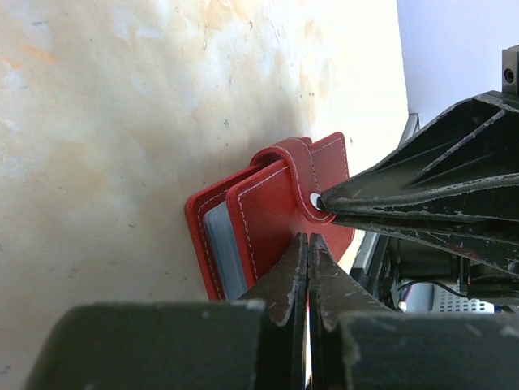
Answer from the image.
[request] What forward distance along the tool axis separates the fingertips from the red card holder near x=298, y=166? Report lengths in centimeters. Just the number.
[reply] 2.1
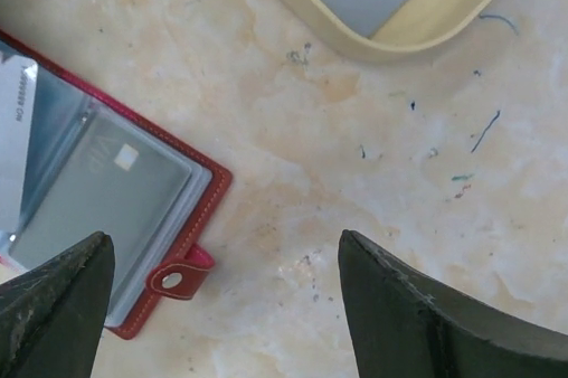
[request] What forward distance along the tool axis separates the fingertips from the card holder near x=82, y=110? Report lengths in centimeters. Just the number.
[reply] 9.5
